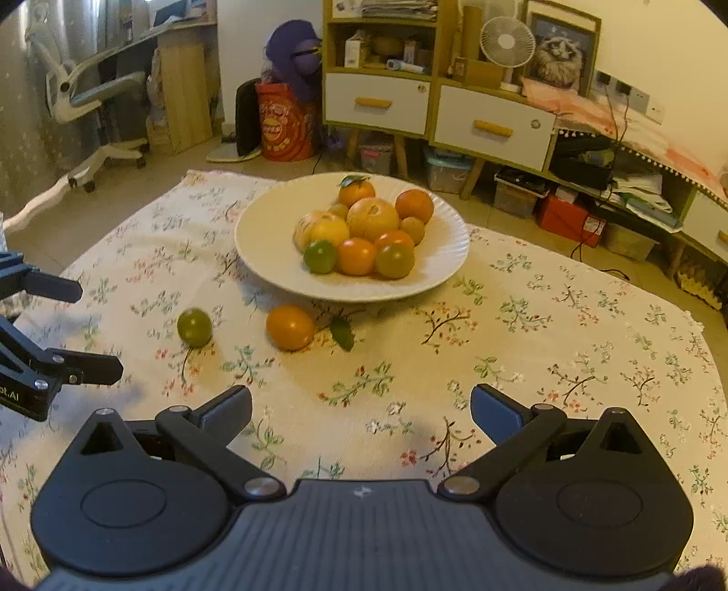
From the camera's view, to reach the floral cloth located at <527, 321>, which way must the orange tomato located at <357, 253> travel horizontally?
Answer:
Right.
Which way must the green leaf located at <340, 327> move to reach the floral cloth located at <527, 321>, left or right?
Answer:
Right.
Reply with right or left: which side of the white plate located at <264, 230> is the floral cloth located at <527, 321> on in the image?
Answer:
Right.
